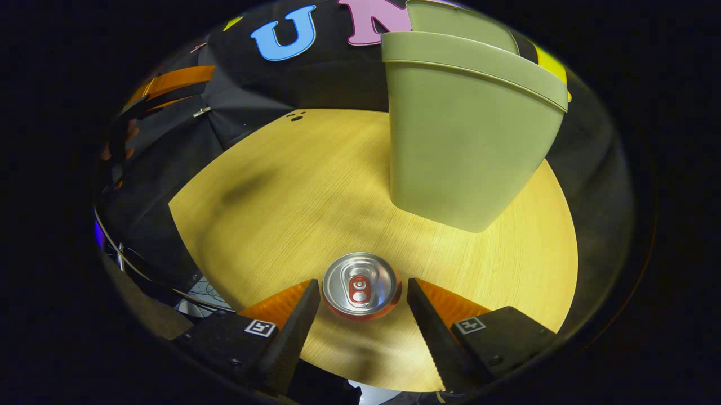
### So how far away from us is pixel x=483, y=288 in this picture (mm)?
Its depth is about 172 mm.

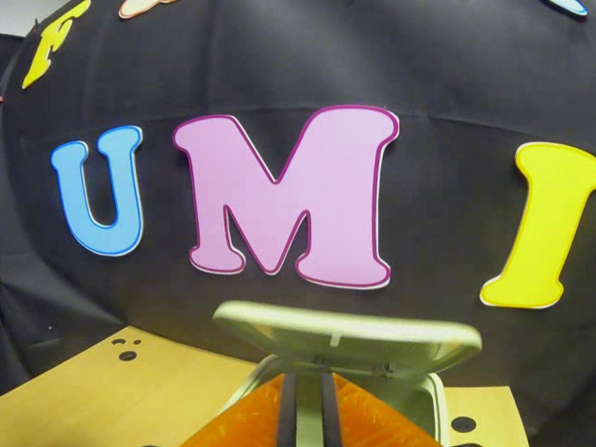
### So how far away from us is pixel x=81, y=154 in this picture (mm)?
Its depth is about 504 mm.

